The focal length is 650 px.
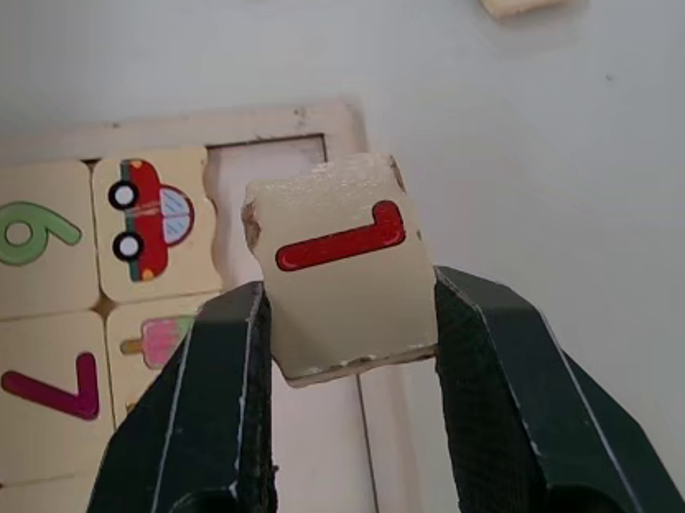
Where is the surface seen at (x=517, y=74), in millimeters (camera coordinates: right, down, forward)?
(45, -47, 173)

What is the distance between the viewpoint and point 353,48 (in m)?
0.168

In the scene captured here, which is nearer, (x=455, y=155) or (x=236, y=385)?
(x=236, y=385)

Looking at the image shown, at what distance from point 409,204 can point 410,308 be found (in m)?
0.017

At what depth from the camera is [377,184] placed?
105mm

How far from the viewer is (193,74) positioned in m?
0.161

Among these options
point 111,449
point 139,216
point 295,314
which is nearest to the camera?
point 111,449

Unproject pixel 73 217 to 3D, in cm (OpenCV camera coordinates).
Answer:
(-6.3, -0.9, 14.7)

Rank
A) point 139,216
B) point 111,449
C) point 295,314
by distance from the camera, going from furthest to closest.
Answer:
point 139,216 → point 295,314 → point 111,449

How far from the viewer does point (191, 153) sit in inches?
6.05

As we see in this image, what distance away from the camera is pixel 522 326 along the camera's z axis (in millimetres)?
79

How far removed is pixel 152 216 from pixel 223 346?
0.081 meters

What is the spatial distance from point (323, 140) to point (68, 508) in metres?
0.103

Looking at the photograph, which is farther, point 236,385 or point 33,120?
point 33,120

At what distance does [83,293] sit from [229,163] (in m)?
0.046

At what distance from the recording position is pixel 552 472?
0.062 m

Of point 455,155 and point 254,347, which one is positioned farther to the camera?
point 455,155

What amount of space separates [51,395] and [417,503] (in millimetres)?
87

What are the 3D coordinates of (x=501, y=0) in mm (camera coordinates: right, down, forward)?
(41, -66, 170)

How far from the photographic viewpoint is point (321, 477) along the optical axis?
14.9 cm

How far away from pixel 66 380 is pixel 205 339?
79mm

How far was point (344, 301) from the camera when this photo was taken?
0.316 feet

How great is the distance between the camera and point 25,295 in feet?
0.468
